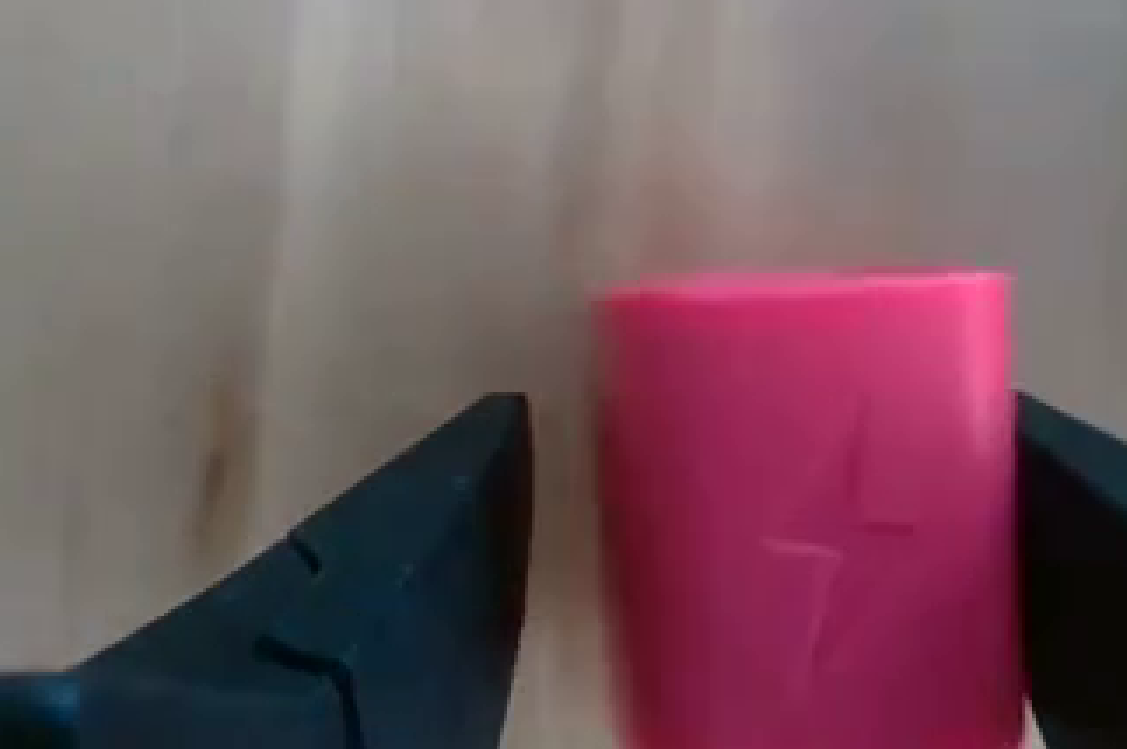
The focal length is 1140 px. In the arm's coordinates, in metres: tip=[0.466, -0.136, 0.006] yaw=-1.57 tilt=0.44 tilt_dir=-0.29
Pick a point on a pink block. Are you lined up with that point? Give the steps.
Pink block: pixel (813, 523)
Where the gripper would land: (772, 432)
Gap right in the picture: about -0.003 m
Gap up in the picture: about -0.004 m
Picture right, in the arm's axes = (cos(yaw), sin(yaw)) = (cos(-1.57), sin(-1.57)) = (0.001, -1.000)
Picture up, in the arm's axes = (-sin(yaw), cos(yaw)) = (1.000, 0.001)
Move = gap right * picture right + gap up * picture up = -0.003 * (0.001, -1.000) + (-0.004) * (1.000, 0.001) = (-0.004, 0.003) m
Target = tip + move = (0.466, -0.136) + (-0.004, 0.003) = (0.462, -0.133) m
Distance to move = sqrt((-0.004)^2 + 0.003^2) = 0.005 m
Lined up (within 0.02 m)? 0.005 < 0.02, so yes
